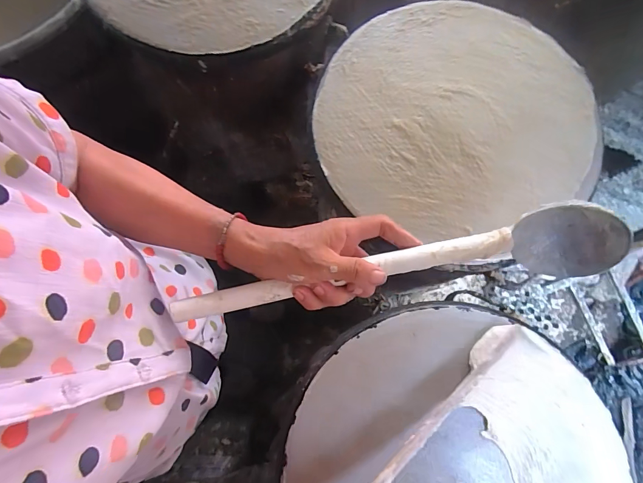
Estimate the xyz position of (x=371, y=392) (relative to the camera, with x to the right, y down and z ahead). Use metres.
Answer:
(0.057, 0.172, 0.407)

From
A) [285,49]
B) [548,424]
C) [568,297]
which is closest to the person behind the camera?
[548,424]

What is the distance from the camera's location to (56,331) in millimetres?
207

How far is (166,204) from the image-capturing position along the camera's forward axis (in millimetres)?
313

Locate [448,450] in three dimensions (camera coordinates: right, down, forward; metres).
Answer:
(0.137, 0.227, 0.386)

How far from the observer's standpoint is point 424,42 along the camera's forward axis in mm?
513

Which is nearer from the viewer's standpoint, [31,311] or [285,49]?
[31,311]

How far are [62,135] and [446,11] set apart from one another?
52.7 cm

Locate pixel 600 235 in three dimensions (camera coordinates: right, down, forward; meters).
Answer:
(0.248, -0.005, 0.322)

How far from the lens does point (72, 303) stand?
0.725 ft

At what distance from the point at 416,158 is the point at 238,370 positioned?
3.170ft

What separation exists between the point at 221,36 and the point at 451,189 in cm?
37.5

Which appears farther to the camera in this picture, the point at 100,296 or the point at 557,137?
the point at 557,137

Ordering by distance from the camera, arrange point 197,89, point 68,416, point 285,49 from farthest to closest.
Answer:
point 197,89
point 285,49
point 68,416

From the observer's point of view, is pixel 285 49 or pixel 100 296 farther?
pixel 285 49

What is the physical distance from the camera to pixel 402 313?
0.435 metres

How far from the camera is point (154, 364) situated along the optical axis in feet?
0.954

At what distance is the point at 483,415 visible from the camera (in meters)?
0.394

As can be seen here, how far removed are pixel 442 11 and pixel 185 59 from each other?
376 millimetres

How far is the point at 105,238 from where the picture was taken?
268 mm

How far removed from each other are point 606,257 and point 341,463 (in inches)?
13.10

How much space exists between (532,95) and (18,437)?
62.0cm

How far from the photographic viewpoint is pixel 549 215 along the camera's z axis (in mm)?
341
